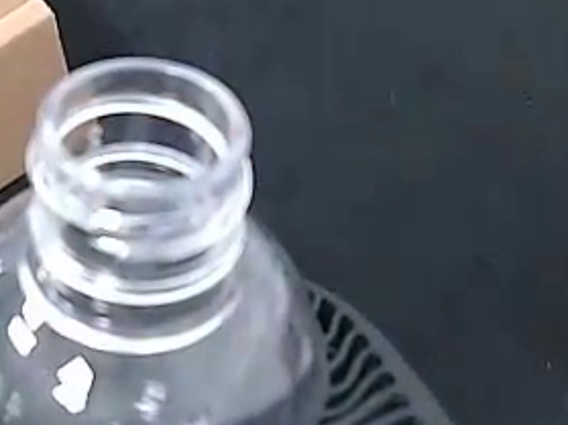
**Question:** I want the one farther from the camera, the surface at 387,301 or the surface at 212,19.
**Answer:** The more distant is the surface at 212,19.

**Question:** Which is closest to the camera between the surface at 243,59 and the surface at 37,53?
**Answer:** Pretty sure it's the surface at 37,53.

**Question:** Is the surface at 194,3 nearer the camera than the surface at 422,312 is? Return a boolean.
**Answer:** false

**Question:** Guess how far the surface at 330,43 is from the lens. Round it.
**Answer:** About 27 cm.

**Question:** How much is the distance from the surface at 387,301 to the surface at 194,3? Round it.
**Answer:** approx 11 cm

